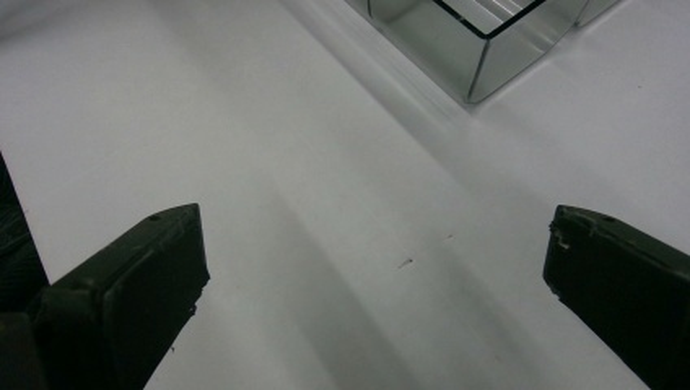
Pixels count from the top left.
The camera sees the spot at (485, 296) at a depth of 0.125 metres.
Straight-line distance, the bare table at (326, 202) to the box at (479, 49): 0.078 metres.
Straight-line distance, the spot at (586, 267) to the spot at (485, 296): 0.051 metres.
